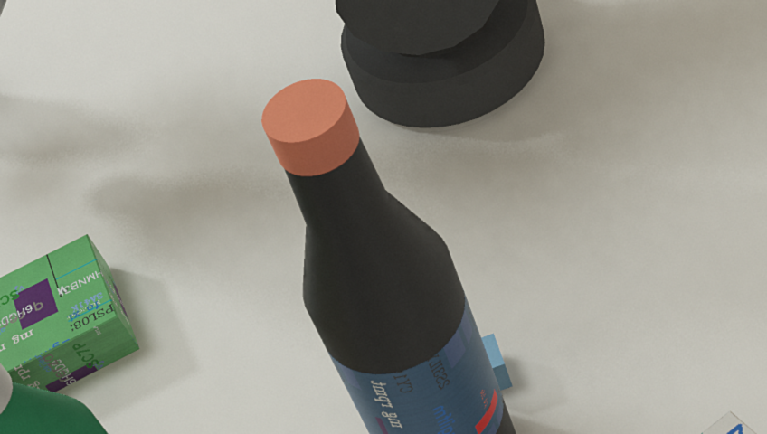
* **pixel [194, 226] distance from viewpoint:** 79.1 cm
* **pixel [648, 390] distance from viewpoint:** 64.3 cm
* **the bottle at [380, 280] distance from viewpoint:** 51.6 cm
